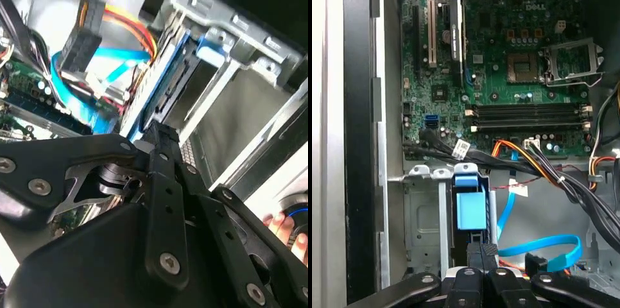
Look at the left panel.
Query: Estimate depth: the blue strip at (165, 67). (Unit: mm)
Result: Looks like 172 millimeters.
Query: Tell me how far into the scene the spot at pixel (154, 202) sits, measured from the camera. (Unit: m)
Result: About 0.082 meters from the camera.
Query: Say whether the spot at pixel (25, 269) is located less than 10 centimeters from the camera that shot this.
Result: yes
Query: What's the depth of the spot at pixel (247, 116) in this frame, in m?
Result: Maybe 0.240 meters.
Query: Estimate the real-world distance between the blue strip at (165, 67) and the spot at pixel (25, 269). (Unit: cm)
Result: Roughly 14.9 centimeters.
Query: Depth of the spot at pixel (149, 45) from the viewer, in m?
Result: About 0.209 meters from the camera.
